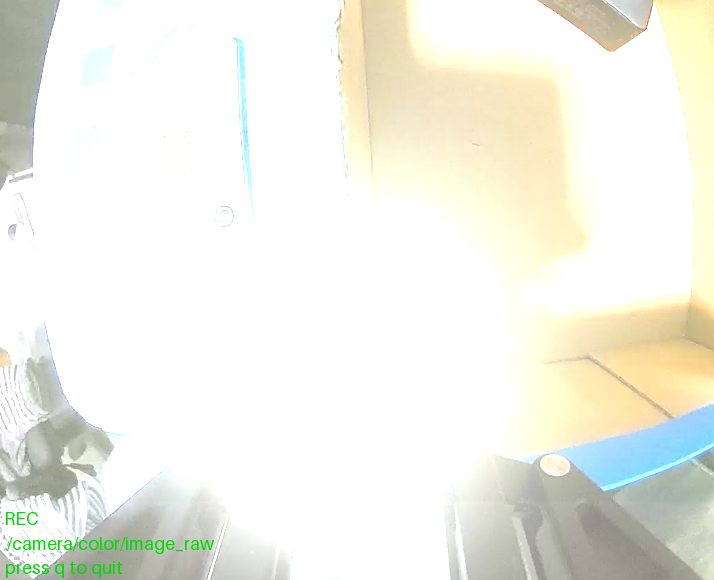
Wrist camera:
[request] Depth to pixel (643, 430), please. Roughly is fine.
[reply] Roughly 0.11 m.
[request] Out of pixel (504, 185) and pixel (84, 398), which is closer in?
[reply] Looks like pixel (504, 185).
